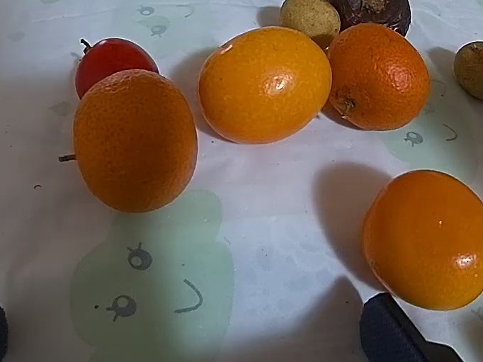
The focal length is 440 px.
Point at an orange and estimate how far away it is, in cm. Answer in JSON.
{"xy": [429, 238], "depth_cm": 9.6}
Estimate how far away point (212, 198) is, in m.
0.136
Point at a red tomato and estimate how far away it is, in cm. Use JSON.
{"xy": [115, 55], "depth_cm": 14.0}
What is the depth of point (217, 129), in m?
0.138
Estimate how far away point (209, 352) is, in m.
0.108
